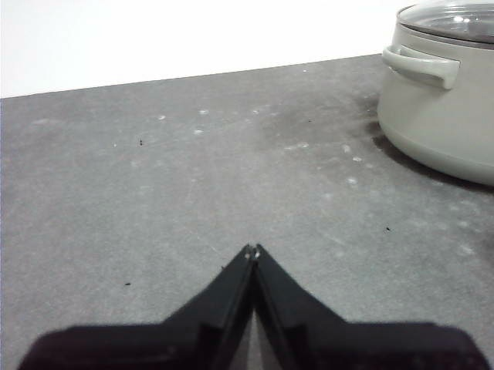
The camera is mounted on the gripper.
Q1. Which side, right or left, should the arm veer to avoid clipping the pot at 436,100?
A1. left

Q2. Would the lid at 467,19 appear on the left or right if this photo were shown mirrored?
A2. left

